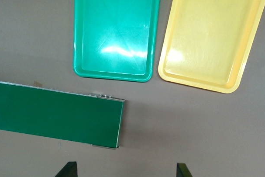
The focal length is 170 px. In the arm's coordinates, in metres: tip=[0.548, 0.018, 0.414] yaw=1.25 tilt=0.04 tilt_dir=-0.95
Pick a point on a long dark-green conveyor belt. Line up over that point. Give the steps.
Long dark-green conveyor belt: pixel (60, 115)
Where the gripper would land: (138, 105)
Offset right in the picture: about -0.237 m
Offset up in the picture: about -0.022 m
Picture right, in the arm's axes = (cos(yaw), sin(yaw)) = (cos(1.25), sin(1.25)) = (0.315, 0.949)
Picture up, in the arm's axes = (-sin(yaw), cos(yaw)) = (-0.949, 0.315)
Move = offset right * picture right + offset up * picture up = -0.237 * (0.315, 0.949) + (-0.022) * (-0.949, 0.315) = (-0.054, -0.232) m
Goal = tip + move = (0.548, 0.018) + (-0.054, -0.232) = (0.494, -0.214) m
Distance to move = sqrt((-0.054)^2 + (-0.232)^2) = 0.238 m
Lined up before the move (within 0.02 m)? 0.238 >= 0.02, so no
